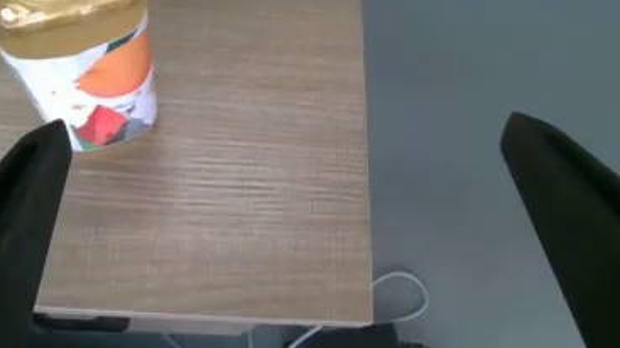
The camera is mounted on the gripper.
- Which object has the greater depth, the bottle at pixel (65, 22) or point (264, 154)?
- point (264, 154)
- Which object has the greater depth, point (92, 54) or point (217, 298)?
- point (217, 298)
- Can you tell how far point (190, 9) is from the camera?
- about 36.2 cm
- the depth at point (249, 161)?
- about 33.8 cm
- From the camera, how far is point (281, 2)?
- about 38.2 cm
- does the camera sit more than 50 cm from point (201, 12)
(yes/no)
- no
